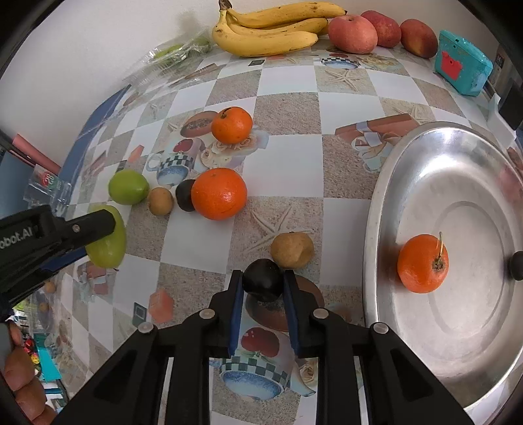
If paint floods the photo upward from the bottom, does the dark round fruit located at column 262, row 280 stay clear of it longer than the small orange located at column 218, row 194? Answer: No
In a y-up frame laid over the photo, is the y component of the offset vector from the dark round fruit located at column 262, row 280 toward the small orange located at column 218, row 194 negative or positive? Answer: Positive
